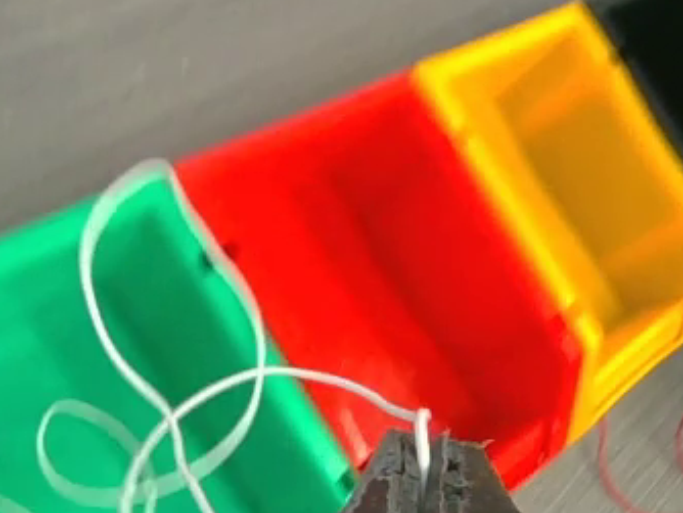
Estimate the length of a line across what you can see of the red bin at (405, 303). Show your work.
True span ≈ 18.1 cm
Edge pixels: (288, 118), (514, 486)
Span in the image = sqrt((514 - 288)^2 + (486 - 118)^2) = 432 px
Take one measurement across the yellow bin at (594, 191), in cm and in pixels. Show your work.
True span ≈ 18.1 cm
Edge pixels: (516, 28), (658, 361)
Span in the image = sqrt((658 - 516)^2 + (361 - 28)^2) = 362 px
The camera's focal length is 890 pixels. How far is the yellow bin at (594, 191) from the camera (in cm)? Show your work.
Depth = focal length * true span / span in the image = 890 * 18.1 / 362 = 44.5 cm
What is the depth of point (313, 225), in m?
0.41
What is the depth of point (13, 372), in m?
0.33
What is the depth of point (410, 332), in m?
0.43
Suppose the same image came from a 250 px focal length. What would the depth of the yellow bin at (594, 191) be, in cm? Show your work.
Depth = focal length * true span / span in the image = 250 * 18.1 / 362 = 12.5 cm
